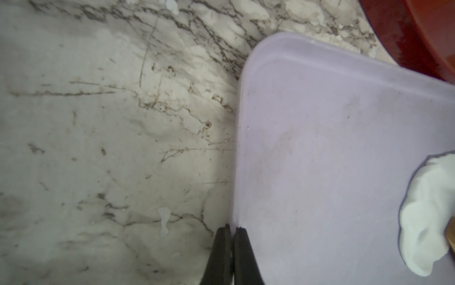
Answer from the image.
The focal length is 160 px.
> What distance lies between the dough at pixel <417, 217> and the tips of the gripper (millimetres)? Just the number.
181
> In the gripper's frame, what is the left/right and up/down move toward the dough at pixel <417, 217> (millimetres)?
right: 173, then down: 33
